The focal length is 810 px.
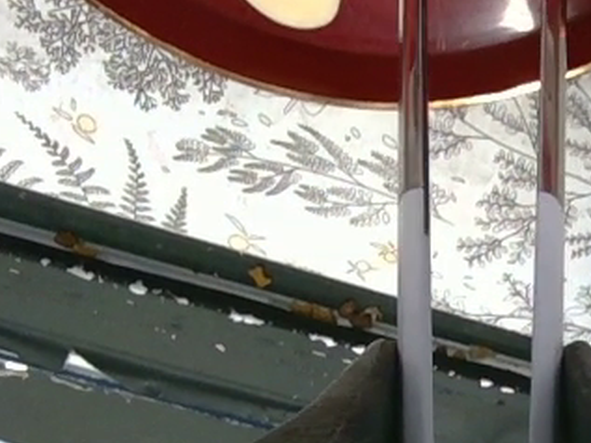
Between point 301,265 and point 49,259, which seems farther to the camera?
point 49,259

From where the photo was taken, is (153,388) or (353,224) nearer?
(353,224)

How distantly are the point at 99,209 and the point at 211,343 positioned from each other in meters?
0.075

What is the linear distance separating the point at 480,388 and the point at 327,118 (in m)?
0.138

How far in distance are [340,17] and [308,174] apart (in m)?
0.066

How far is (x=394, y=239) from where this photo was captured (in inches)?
12.79

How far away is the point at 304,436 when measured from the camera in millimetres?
96

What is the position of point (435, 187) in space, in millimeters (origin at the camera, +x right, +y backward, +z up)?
(54, -308, 13)

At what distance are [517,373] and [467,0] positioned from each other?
0.550ft

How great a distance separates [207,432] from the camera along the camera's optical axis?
0.407 m

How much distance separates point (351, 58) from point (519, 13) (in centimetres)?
6.0

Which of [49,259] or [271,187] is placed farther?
[49,259]

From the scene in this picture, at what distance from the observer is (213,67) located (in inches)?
10.99

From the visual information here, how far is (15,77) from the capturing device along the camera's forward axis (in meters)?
0.339

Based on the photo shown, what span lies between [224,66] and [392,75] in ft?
0.181

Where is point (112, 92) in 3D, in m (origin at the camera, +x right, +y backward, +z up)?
(-0.066, -0.330, 0.048)

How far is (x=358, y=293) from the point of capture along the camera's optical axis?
35.6cm

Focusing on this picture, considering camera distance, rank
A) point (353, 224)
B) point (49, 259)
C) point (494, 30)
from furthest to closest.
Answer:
point (49, 259) → point (353, 224) → point (494, 30)

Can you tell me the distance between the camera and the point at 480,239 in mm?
313

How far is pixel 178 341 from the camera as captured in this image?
1.266 ft

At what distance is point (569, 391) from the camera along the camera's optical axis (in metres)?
0.108

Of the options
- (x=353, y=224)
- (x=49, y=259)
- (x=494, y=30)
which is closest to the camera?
(x=494, y=30)

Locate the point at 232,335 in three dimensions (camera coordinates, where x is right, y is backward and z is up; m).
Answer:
(-0.026, -0.376, -0.052)
